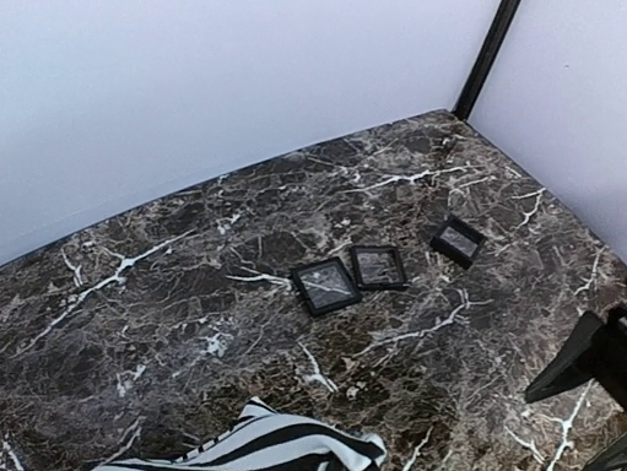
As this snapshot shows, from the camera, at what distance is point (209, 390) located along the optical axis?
0.413m

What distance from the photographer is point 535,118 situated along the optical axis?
2.640 ft

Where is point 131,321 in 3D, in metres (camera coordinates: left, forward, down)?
(0.210, 0.449, 0.097)

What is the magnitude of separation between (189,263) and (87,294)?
0.136 m

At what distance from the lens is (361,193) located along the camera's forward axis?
0.657m

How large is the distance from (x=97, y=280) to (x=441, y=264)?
46.4 centimetres

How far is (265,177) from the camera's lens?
64.4 centimetres

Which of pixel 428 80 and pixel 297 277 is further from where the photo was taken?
pixel 428 80

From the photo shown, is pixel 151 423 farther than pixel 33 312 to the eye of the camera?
No

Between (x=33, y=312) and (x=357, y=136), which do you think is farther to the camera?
(x=357, y=136)

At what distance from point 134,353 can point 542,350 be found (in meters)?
0.524

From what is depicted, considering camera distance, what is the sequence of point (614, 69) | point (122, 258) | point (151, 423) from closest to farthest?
1. point (151, 423)
2. point (122, 258)
3. point (614, 69)

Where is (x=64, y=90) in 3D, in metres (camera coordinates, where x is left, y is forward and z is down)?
(0.276, 0.393, -0.162)

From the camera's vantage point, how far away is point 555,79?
2.399ft

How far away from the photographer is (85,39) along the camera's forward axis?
1.218 feet

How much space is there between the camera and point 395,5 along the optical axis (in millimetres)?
600

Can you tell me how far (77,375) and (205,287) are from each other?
0.186 metres

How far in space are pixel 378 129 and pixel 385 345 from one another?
0.455 m

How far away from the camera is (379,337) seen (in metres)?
0.489

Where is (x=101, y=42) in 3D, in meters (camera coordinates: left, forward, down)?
(0.231, 0.385, -0.210)

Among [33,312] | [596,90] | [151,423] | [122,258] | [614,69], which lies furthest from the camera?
[596,90]

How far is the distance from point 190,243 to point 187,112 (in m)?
0.173

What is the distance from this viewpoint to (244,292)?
0.502 metres
